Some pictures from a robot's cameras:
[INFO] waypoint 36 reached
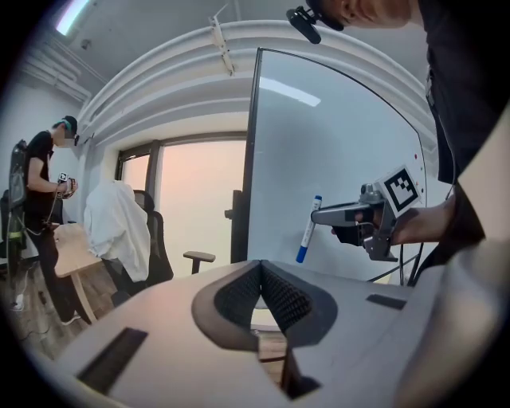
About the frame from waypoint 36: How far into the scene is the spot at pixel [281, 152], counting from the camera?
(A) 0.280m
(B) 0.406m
(A)
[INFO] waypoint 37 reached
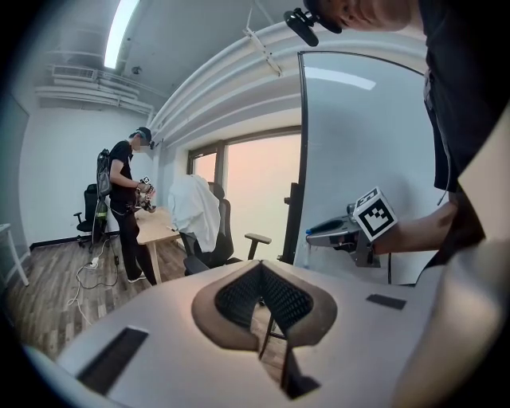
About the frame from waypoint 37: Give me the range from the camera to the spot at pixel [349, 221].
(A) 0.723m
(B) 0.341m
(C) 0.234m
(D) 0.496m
(C)
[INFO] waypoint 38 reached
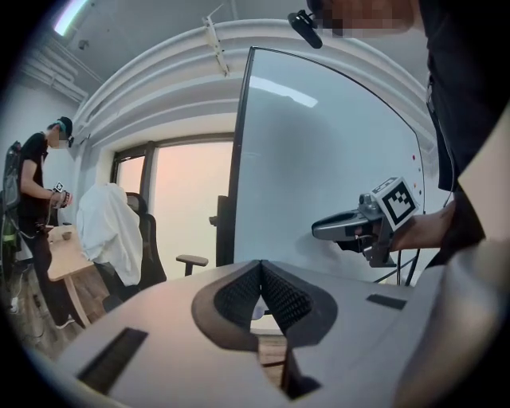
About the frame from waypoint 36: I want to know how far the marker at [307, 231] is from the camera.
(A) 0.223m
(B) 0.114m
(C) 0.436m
(A)
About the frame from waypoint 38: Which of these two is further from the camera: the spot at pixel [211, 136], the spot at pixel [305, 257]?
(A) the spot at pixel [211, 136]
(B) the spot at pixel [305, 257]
(A)
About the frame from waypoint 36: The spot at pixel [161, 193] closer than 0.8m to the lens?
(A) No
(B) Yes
(A)
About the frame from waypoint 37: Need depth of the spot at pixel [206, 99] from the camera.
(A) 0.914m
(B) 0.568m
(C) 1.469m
(A)
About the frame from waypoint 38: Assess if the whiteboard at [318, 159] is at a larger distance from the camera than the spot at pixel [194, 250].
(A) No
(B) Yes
(A)
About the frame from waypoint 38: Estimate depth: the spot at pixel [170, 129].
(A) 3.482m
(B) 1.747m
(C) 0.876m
(C)
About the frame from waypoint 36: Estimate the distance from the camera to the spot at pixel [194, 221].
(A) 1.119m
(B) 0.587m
(A)
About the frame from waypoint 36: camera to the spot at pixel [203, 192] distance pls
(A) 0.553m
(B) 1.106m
(B)
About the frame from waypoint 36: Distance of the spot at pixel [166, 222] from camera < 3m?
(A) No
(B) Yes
(B)
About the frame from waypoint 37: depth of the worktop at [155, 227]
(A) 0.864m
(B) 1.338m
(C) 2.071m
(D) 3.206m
(A)
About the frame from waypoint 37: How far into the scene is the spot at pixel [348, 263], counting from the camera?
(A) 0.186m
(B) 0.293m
(B)
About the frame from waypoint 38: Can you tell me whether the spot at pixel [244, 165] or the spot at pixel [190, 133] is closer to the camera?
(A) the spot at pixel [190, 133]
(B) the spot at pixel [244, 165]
(B)
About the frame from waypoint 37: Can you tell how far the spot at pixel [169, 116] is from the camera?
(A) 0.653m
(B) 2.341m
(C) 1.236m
(C)
